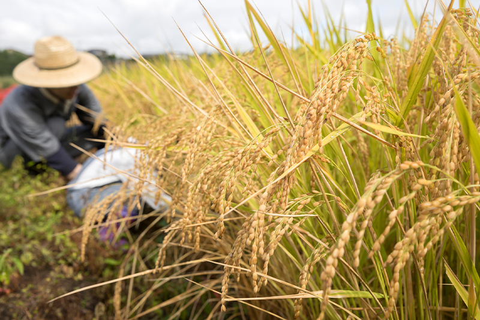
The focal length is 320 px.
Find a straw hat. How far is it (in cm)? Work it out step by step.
Location: (57, 65)
Endpoints: (15, 67), (101, 63)
Size in pixels = √((101 - 15)² + (67 - 63)²) = 86 px
Real size ≈ 36.9 cm
Distance from the camera = focal length × real size / size in pixels = 320 × 36.9 / 86 = 137.3 cm
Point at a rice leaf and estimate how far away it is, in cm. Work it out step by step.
Location: (317, 293)
Endpoints: (226, 299), (382, 293)
Size in pixels = √((382 - 226)² + (299 - 293)²) = 156 px
Real size ≈ 18.7 cm
Distance from the camera = focal length × real size / size in pixels = 320 × 18.7 / 156 = 38.4 cm
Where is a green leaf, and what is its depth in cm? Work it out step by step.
Location: (390, 129)
Endpoints: (358, 121), (427, 138)
Size in pixels = √((427 - 358)² + (138 - 121)²) = 71 px
Real size ≈ 7.7 cm
Distance from the camera = focal length × real size / size in pixels = 320 × 7.7 / 71 = 34.7 cm
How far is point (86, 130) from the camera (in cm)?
176.0
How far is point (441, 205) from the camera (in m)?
0.31
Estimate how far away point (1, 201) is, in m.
1.14
